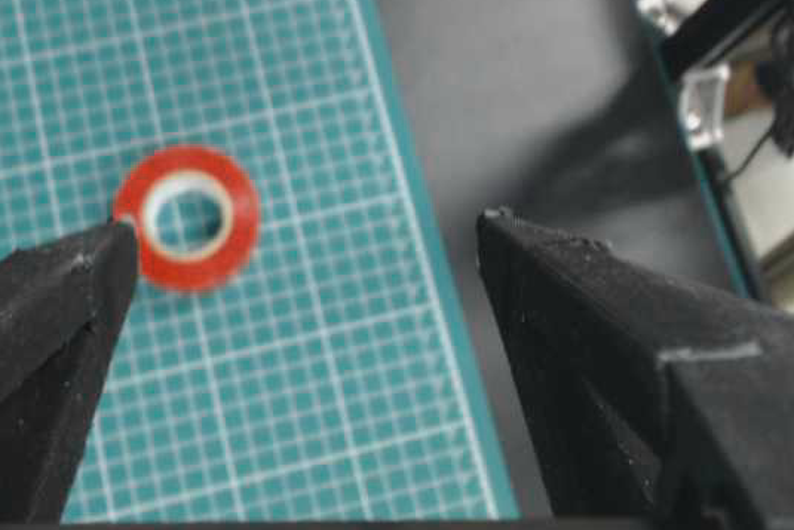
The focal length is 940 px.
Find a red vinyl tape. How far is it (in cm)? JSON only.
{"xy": [171, 172], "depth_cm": 40.7}
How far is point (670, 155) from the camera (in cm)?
43.8
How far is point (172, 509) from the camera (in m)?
0.39
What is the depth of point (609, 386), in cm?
10.1
